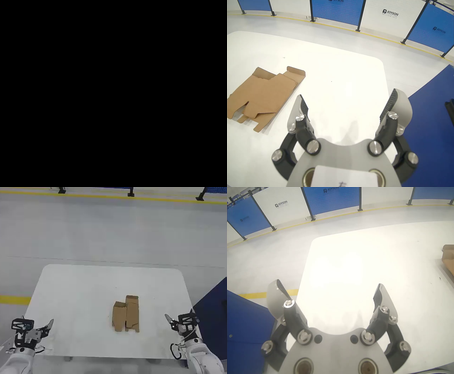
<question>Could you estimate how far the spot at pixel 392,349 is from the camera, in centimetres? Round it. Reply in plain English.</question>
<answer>The camera is 7 cm from the spot at pixel 392,349.</answer>
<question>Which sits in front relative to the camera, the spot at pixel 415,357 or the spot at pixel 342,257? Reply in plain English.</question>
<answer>The closer one is the spot at pixel 415,357.</answer>
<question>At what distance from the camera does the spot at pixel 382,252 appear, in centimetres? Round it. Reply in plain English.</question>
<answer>Approximately 36 cm.</answer>
